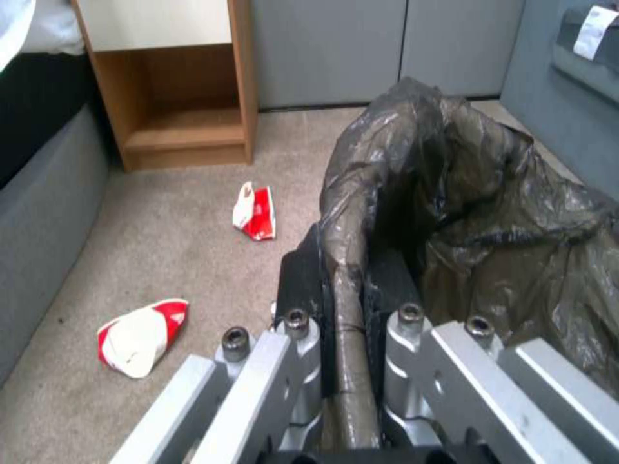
The estimated depth of the spot at pixel [52, 398] from the camera is 53 cm.
The camera depth at the spot at pixel [55, 325] is 62 cm.
The camera depth at the spot at pixel [267, 77] is 124 cm.
In camera coordinates, the spot at pixel [113, 344] has a depth of 55 cm.
